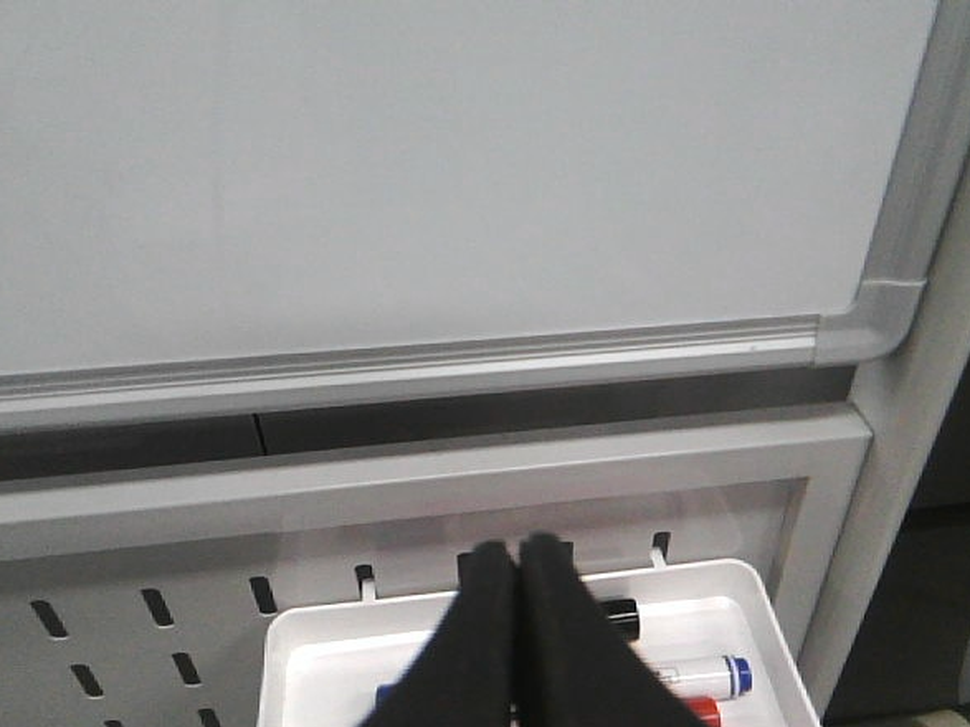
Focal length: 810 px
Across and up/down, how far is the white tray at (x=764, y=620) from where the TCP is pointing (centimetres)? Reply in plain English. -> Lining up the fingers on the white tray at (x=764, y=620) means moving them 9.9 centimeters to the right and 13.3 centimeters down.
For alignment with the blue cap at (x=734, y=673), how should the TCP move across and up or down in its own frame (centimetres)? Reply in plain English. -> In gripper coordinates, pointing the fingers straight at the blue cap at (x=734, y=673) calls for a shift of 8.3 centimeters to the right and 14.5 centimeters down.
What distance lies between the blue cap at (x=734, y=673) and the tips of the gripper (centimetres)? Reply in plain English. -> Right now, the blue cap at (x=734, y=673) is 22.8 centimeters from the gripper tips.
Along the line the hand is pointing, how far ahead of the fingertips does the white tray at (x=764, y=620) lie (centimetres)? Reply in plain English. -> The forward offset of the white tray at (x=764, y=620) from the gripper's fingertips along the gripper's axis is 17.1 centimeters.
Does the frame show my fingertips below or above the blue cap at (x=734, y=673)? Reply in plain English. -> The fingertips appear above the blue cap at (x=734, y=673) in the frame.
